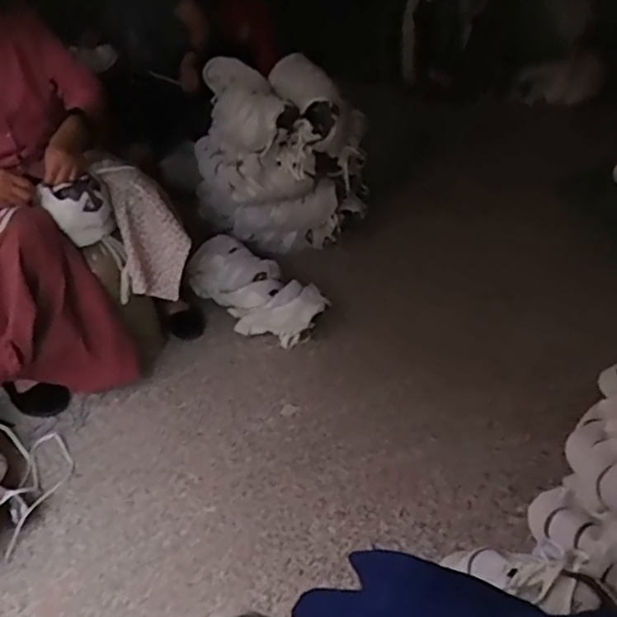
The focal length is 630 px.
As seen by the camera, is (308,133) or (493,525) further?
(308,133)

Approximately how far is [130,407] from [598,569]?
0.943m

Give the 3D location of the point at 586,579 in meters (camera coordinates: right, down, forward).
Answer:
(0.341, 0.332, 0.772)

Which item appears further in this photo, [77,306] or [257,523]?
[77,306]

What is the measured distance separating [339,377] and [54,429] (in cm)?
62.3

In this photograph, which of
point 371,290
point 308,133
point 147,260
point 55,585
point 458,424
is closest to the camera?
point 55,585

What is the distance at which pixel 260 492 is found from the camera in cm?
114.3

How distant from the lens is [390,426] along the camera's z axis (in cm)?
122.6

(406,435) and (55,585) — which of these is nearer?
(55,585)

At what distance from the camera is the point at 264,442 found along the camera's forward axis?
124.6cm

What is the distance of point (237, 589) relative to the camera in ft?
3.224

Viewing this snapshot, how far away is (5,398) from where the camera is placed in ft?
4.663

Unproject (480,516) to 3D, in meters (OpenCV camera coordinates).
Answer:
(0.286, 0.346, 1.046)

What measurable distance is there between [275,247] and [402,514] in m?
0.987

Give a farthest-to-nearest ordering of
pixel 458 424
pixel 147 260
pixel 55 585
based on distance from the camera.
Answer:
1. pixel 147 260
2. pixel 458 424
3. pixel 55 585

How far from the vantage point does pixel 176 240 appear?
139.0 cm

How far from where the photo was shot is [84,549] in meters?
1.070

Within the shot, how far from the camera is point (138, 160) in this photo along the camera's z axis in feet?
8.454

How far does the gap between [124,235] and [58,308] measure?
8.06 inches

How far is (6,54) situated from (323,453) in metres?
1.121

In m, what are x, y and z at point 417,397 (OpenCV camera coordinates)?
(0.220, 0.180, 1.269)

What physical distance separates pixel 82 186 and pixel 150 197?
14.3 centimetres

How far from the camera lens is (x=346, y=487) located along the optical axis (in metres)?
1.123
